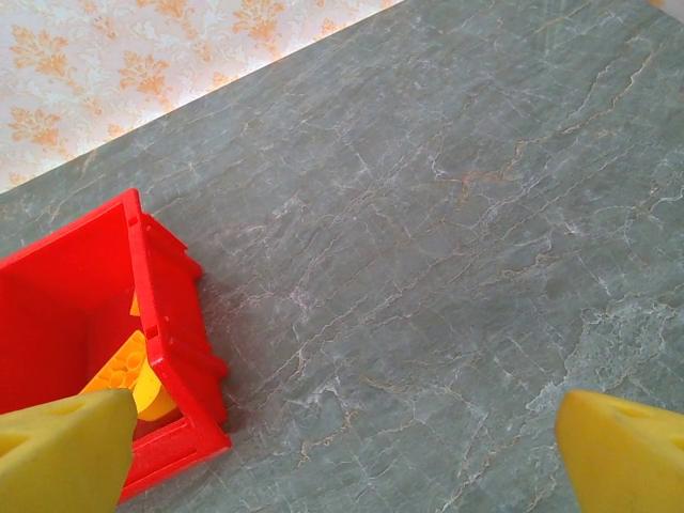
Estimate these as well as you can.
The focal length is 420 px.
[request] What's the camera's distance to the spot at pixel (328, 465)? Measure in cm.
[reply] Approximately 23.7 centimeters.
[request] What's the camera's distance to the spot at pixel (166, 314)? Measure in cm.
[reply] Approximately 24.3 centimeters.
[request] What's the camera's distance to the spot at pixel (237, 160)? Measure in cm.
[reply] Approximately 39.6 centimeters.
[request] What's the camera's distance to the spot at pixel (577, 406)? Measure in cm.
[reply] Approximately 8.6 centimeters.
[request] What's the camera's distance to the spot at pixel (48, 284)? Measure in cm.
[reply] Approximately 30.7 centimeters.
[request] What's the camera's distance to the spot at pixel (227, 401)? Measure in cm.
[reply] Approximately 27.4 centimeters.
